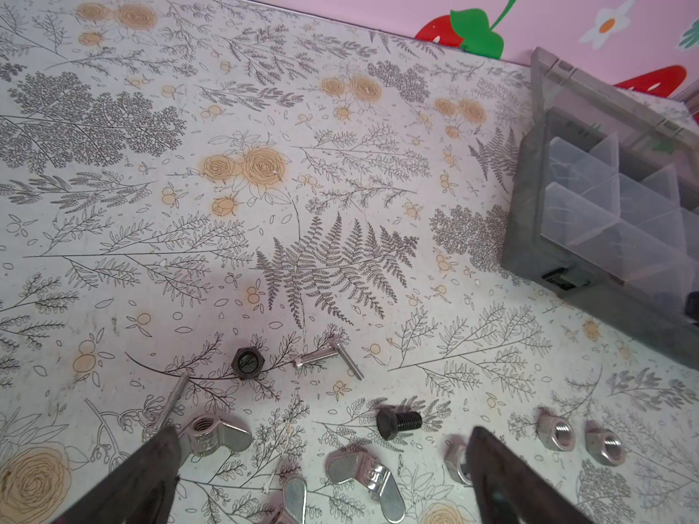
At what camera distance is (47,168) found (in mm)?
223

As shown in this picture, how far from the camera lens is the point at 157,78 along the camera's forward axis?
0.285 meters

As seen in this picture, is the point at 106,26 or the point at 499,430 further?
the point at 106,26

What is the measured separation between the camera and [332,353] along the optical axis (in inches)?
8.92

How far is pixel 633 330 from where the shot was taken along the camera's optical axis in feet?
0.999

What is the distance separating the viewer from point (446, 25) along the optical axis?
0.436m

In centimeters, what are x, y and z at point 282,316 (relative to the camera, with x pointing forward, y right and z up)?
(23.0, -5.5, -4.1)

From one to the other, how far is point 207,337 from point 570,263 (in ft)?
0.998

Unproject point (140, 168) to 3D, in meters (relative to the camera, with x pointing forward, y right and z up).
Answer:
(0.244, -0.183, 0.076)

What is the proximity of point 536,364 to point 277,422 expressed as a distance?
23.1 cm

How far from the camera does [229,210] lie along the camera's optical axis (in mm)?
252

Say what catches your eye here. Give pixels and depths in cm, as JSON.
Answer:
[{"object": "wing nut", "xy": [365, 472], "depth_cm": 19.2}, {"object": "black bolt", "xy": [398, 420], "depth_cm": 21.1}, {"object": "black hex nut", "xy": [248, 363], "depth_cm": 20.7}]

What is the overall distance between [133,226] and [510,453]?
0.887 ft

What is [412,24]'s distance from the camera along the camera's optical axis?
42.7 centimetres

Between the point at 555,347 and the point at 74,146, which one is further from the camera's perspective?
the point at 555,347

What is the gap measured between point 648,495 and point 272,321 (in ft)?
1.102

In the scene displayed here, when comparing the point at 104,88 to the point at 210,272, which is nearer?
the point at 210,272

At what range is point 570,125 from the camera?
0.345 metres
